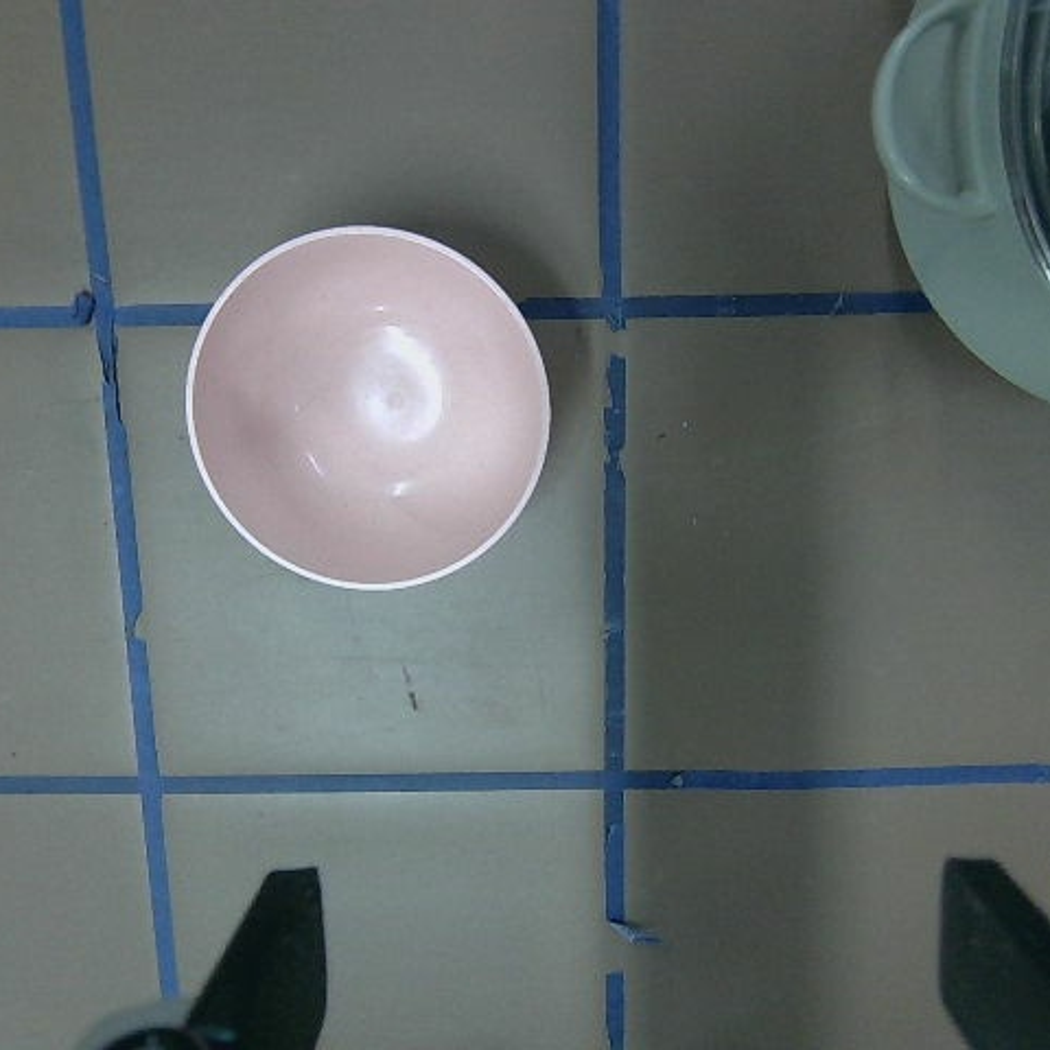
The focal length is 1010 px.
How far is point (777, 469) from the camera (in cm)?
48.9
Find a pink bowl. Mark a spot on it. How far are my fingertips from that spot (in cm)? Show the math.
Where the fingertips would meet: pixel (624, 892), depth ≈ 16.0 cm
Pink bowl: pixel (368, 394), depth ≈ 47.4 cm
Forward = object depth − fingertip depth = 47.4 − 16.0 = 31.4 cm
Right of the fingertips ≈ -9.5 cm
Down from the fingertips ≈ -12.0 cm
Total distance = √(forward² + right² + down²) = √(31.4² + (-9.5)² + (-12.0)²) = 34.9 cm
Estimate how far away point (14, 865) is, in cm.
53.7
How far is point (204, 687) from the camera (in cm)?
51.5
